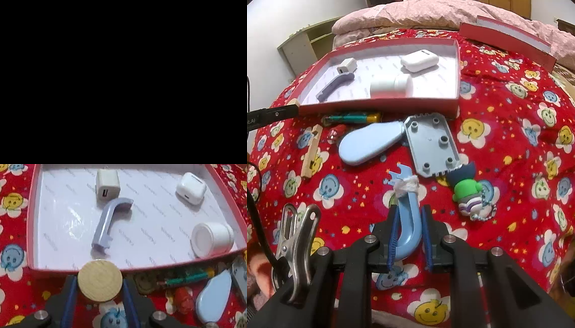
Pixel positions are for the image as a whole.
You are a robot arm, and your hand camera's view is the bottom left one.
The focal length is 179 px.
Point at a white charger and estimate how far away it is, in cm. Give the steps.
Location: (107, 184)
Edges: (96, 186), (119, 186)
Apparent size = 119 - 96 = 23 px
True size ≈ 2.6 cm
Depth = focal length × true size / apparent size = 179 × 2.6 / 23 = 20.2 cm
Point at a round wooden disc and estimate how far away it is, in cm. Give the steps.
Location: (100, 280)
Edges: (84, 296), (115, 265)
Apparent size = √((115 - 84)² + (296 - 265)²) = 44 px
True size ≈ 3.0 cm
Depth = focal length × true size / apparent size = 179 × 3.0 / 44 = 12.2 cm
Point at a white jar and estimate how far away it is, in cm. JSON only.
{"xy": [211, 239], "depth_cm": 16.0}
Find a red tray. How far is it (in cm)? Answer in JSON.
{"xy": [35, 200], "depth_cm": 18.3}
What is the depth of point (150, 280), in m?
0.166
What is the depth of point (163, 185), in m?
0.241
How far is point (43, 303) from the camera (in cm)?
15.0
